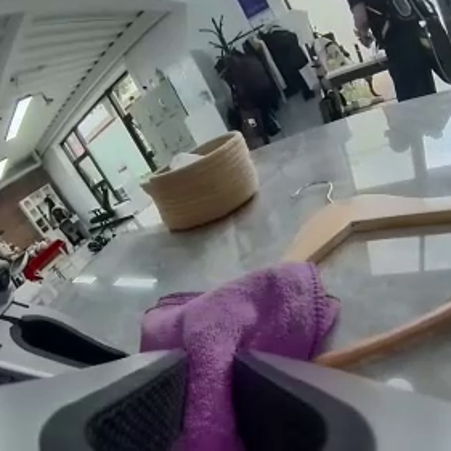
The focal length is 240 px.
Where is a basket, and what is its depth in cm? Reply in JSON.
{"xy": [203, 183], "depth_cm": 31.7}
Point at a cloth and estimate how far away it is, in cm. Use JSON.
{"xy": [230, 337], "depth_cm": 10.2}
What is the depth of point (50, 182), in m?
5.497
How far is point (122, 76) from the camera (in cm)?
374.2
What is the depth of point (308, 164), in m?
0.371
